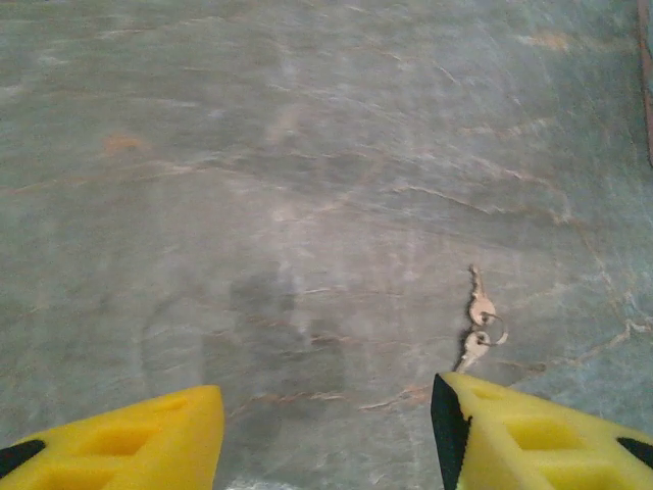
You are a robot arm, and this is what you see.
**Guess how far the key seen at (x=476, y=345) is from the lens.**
Roughly 19.7 cm

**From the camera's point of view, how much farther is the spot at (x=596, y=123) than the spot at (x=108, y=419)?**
Roughly 15.0 cm

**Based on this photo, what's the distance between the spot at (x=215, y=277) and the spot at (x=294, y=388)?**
Roughly 6.2 cm

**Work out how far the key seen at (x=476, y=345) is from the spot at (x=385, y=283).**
Roughly 5.5 cm

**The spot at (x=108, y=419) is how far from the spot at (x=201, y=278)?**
Roughly 11.2 cm

